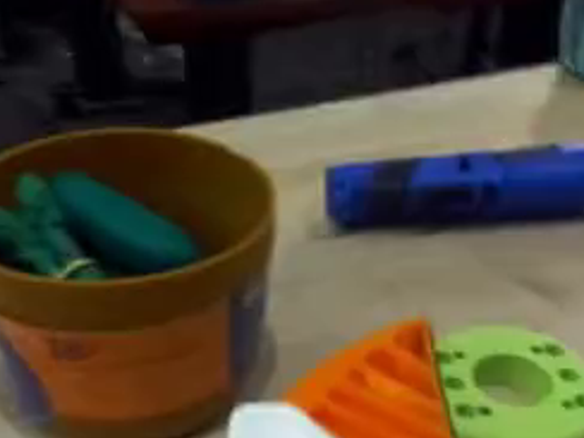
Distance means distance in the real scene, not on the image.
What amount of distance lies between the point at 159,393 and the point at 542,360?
0.593ft

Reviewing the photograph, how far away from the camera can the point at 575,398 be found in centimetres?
38.9

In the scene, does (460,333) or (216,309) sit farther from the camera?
(460,333)

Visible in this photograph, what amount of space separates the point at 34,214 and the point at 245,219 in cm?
9.2

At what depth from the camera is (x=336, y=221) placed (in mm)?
546

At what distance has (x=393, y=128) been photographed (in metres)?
0.684

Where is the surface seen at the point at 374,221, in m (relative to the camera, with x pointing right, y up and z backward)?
(0.052, -0.002, -0.544)

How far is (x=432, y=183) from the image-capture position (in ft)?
1.742

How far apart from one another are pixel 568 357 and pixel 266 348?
149 mm

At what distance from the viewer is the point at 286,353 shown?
0.441 meters

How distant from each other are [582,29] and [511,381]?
47.0 centimetres

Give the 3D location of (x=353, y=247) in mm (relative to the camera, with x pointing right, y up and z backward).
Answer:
(38, -18, -530)

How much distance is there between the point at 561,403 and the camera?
0.386m

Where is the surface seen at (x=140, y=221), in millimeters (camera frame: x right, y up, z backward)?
(-68, -2, -396)

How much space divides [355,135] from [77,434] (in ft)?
1.197

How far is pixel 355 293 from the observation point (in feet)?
1.611

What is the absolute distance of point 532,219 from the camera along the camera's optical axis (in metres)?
0.575

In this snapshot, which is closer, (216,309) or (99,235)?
(216,309)

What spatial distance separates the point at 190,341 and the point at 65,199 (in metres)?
0.100

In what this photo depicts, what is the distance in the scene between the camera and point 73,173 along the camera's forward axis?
41.1cm
